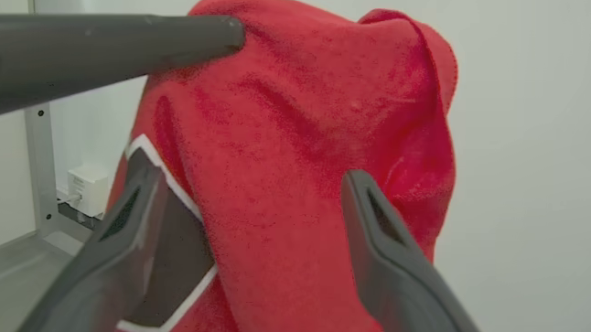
Give the 3D distance separating the jersey @ (x=307, y=154) and pixel (x=103, y=315).
0.083 metres.
Depth to pixel (x=219, y=231), please.
0.125 metres.
Farther one, pixel (x=236, y=187) or pixel (x=103, y=315)?
Pixel (x=236, y=187).
Please tell me the depth of pixel (x=576, y=243) as seen from the camera.
0.572 metres.
please estimate depth for pixel (x=373, y=142)
0.154 metres.
depth from camera for the jersey @ (x=307, y=154)
0.143 metres.
What's the depth to pixel (x=424, y=194)?
0.162 metres.
Could you work out the distance between pixel (x=236, y=187) and pixel (x=388, y=46)?
0.069 metres.
